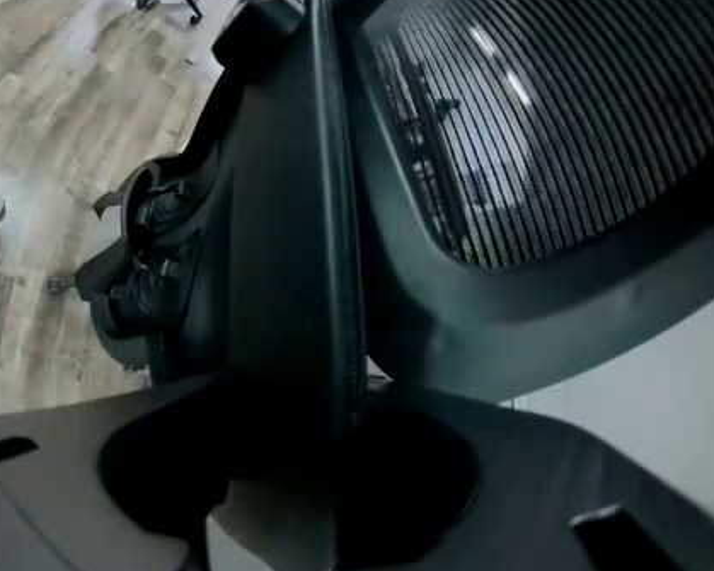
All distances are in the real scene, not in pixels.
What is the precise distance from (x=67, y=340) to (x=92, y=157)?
67.4cm

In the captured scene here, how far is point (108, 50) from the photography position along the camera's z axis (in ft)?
1.594

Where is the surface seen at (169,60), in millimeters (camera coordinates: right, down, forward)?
(-910, -1160, 778)

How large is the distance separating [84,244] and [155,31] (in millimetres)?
1238

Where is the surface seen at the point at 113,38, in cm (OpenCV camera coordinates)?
(-104.7, -112.0, 48.8)

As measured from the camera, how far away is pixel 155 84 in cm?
73.5

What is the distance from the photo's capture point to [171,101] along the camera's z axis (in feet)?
2.697

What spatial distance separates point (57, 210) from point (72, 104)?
1.464 feet

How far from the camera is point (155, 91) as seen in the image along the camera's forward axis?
0.742 meters

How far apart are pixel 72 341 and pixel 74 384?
0.146 metres

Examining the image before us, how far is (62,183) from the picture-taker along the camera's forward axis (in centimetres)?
45.6

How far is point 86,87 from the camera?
1.488ft

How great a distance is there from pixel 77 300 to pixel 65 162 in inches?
19.79

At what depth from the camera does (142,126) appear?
710 mm

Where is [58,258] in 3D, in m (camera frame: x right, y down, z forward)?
(-0.932, -0.046, 0.473)

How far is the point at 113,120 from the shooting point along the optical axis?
58.9 cm

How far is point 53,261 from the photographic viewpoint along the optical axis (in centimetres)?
45.8

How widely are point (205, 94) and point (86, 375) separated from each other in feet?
4.813
